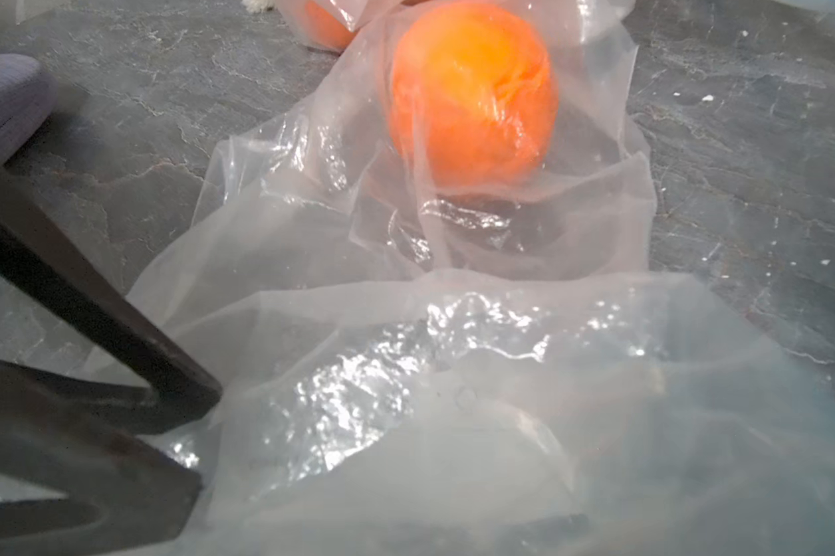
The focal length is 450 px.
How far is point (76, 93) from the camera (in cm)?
30.9
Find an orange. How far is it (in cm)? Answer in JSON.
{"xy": [474, 90], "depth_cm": 17.6}
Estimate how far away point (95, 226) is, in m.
0.240
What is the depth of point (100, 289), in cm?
10.0
